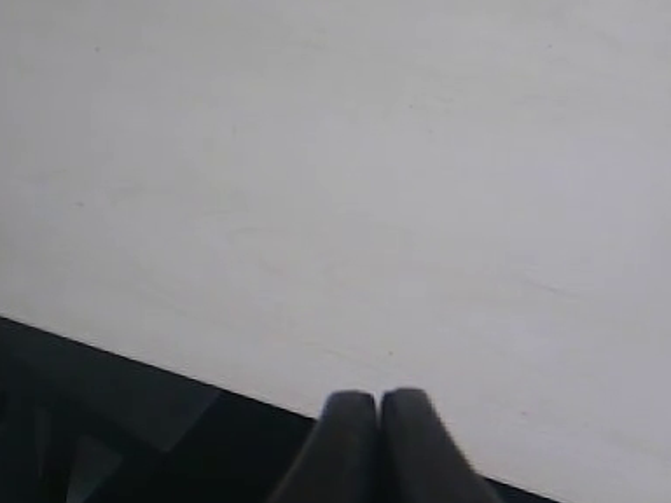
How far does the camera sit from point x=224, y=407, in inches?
21.8 inches.
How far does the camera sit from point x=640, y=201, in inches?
13.3 inches.
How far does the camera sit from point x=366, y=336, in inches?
15.3 inches.
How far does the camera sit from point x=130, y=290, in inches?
17.2 inches.
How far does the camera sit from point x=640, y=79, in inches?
13.2 inches.
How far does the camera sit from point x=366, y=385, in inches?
15.4 inches.
